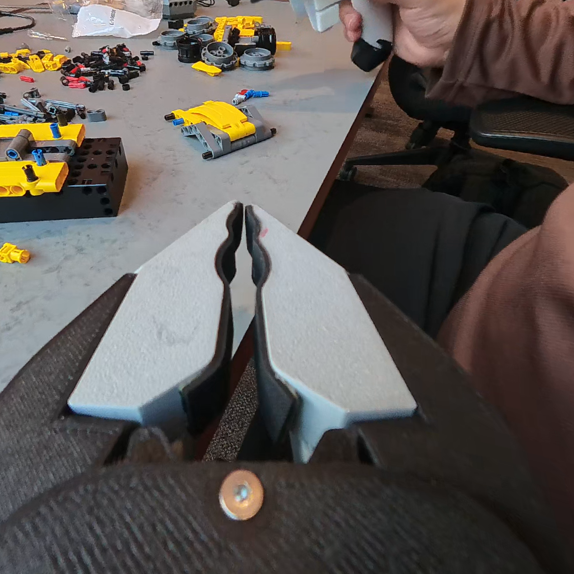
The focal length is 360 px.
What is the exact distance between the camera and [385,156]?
130.4 centimetres

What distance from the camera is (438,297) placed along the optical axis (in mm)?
309

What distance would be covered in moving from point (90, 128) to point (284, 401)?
30.4 cm

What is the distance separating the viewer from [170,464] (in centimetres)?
5.6

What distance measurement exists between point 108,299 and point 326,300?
0.052 metres

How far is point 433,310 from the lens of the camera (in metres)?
0.304

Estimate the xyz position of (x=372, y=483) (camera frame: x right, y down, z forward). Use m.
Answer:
(0.011, 0.027, 0.057)

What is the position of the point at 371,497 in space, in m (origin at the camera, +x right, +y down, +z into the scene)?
(0.011, 0.028, 0.055)

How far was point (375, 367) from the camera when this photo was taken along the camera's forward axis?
7.7cm

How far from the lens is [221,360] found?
0.244 feet

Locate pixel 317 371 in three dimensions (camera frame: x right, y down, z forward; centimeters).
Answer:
(0.5, 1.6, 7.5)

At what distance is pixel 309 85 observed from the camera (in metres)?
0.361

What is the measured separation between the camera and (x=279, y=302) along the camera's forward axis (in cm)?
8.9

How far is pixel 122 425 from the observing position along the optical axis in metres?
0.063
